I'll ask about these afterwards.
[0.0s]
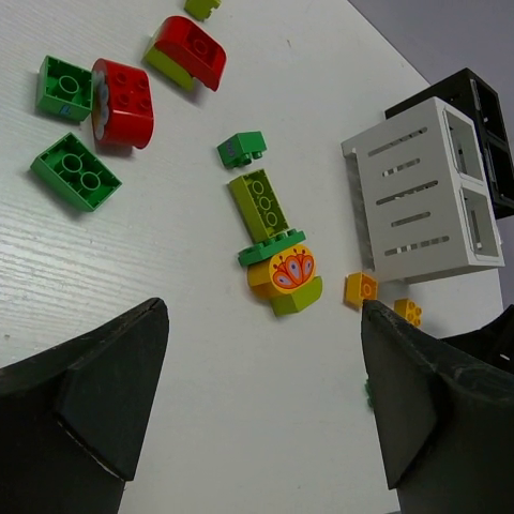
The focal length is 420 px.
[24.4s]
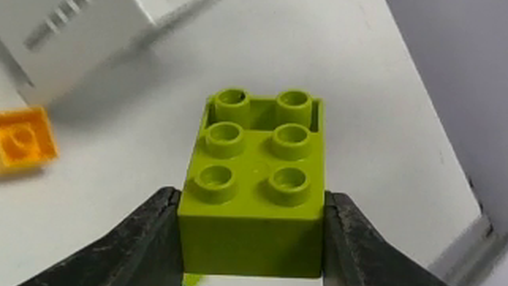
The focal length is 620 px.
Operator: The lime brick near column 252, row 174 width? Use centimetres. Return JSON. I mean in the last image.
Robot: {"answer_cm": 3.1}
